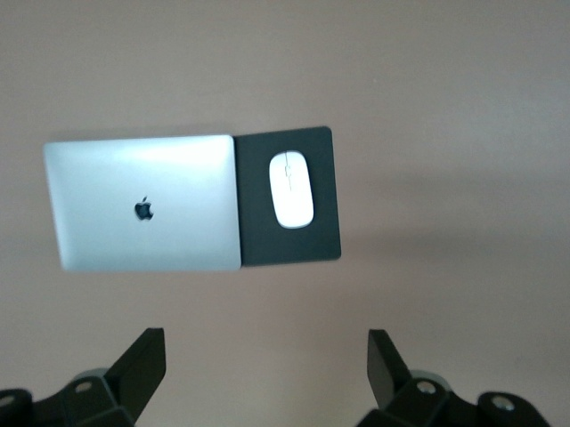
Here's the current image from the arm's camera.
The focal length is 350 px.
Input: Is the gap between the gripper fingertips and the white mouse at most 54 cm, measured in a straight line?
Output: yes
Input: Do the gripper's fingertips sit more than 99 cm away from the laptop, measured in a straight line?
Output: no
